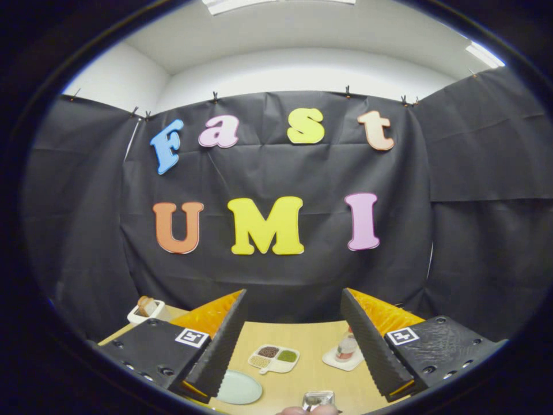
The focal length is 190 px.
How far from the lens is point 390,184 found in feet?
2.546

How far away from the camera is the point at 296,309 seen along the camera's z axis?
2.589ft

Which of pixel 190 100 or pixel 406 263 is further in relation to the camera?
pixel 190 100

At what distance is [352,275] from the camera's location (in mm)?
787

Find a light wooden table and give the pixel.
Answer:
(323, 377)

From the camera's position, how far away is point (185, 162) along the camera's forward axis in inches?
34.49

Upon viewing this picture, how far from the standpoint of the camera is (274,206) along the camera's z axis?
0.833 meters

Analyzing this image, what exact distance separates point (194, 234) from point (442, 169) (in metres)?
1.321

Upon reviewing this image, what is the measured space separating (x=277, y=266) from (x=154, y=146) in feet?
3.513

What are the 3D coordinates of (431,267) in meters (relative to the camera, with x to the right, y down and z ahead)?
(0.826, 0.374, 0.689)

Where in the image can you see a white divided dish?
(274,357)

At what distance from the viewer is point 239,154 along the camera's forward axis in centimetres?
85.1

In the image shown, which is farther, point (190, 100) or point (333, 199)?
point (190, 100)

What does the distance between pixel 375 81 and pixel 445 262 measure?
1341mm

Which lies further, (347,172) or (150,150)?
(150,150)

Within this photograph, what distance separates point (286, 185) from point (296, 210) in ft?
0.447

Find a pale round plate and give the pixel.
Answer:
[239,387]

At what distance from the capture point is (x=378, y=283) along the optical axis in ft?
2.534

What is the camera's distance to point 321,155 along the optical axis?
0.833 meters

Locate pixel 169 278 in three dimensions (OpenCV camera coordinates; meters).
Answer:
(-0.615, 0.437, 0.831)

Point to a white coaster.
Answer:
(344, 366)
